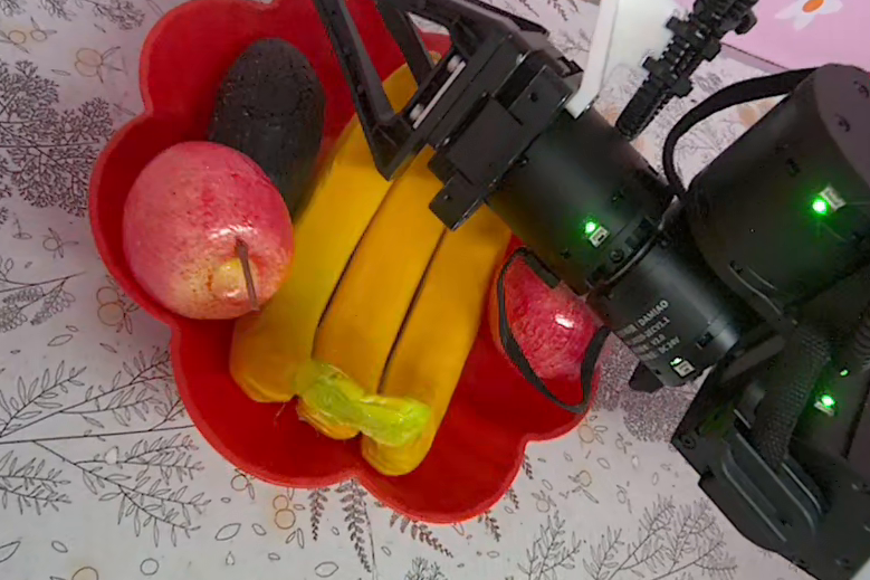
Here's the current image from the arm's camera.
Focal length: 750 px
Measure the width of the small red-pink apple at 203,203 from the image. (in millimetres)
58
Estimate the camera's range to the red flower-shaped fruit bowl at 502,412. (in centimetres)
36
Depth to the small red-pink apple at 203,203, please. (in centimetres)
27
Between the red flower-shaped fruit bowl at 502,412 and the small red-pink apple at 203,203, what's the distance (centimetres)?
17
